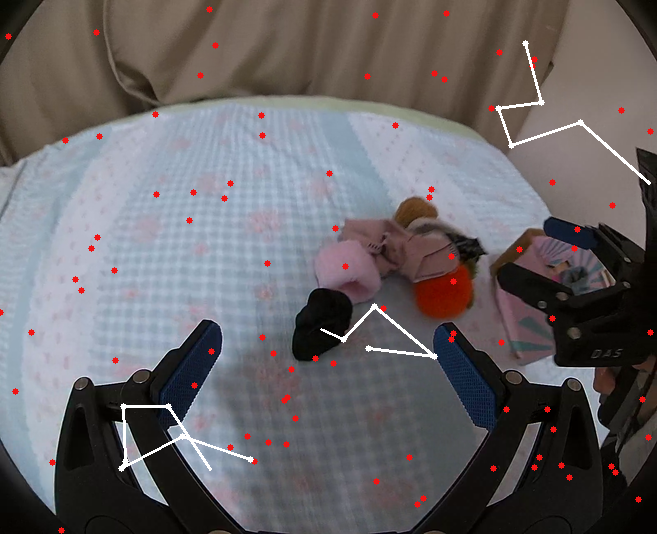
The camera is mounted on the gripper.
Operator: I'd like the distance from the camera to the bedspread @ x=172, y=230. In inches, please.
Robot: About 11 inches
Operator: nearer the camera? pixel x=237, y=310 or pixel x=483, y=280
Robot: Pixel x=237, y=310
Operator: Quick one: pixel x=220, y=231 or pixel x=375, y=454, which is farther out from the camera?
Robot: Pixel x=220, y=231
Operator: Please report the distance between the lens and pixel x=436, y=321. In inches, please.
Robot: About 11 inches
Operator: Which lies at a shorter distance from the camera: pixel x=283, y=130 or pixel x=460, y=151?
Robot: Pixel x=283, y=130
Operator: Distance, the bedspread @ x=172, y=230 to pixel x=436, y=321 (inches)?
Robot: About 14 inches
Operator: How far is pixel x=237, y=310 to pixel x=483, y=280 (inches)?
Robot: About 13 inches
